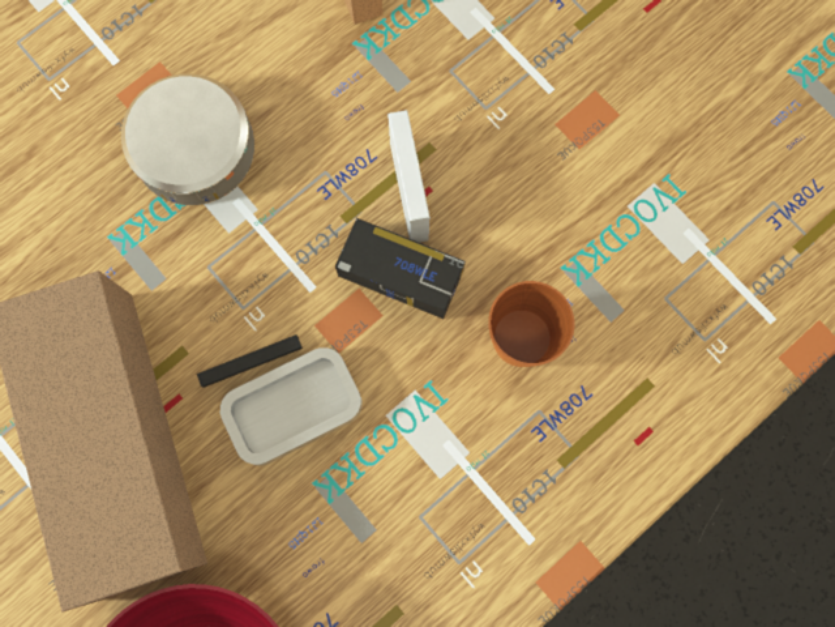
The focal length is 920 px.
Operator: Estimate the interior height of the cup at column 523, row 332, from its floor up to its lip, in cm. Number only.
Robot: 5.1
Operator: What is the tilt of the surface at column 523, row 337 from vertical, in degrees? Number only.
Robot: 90
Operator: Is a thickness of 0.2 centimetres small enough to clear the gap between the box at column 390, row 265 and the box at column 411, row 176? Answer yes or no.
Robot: yes
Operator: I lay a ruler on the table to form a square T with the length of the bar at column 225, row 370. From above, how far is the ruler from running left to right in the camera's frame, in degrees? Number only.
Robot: 68
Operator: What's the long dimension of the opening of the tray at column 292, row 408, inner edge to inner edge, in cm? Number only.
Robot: 7.3
